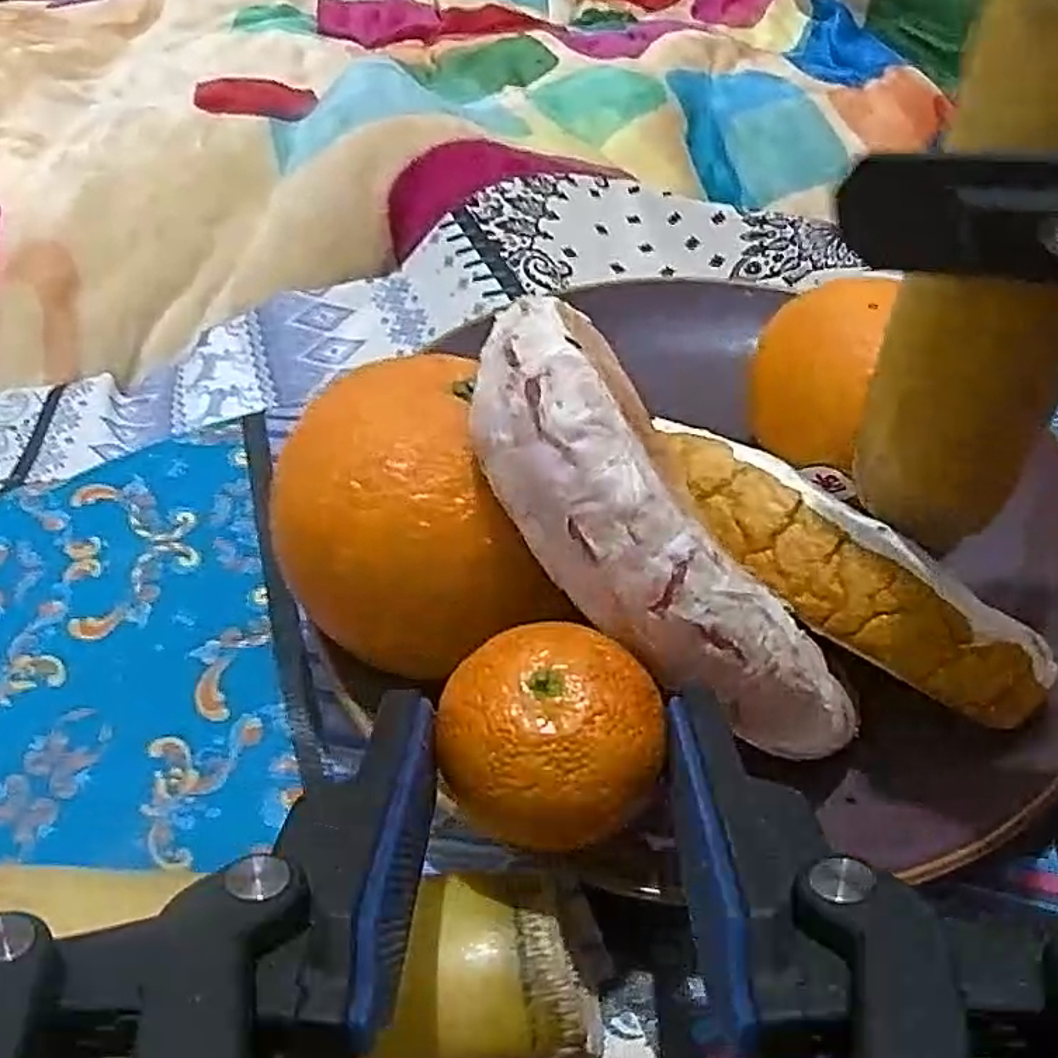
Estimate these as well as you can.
Q: What would you say the width of the pale speckled long fruit seen at <580, 469> is?
A: 22mm.
Q: How far away does the pale speckled long fruit seen at <580, 469> sit from the point where this was shot?
A: 123mm.
Q: Let me know the depth of the colourful quilt seen at <3, 197>.
A: 394mm.
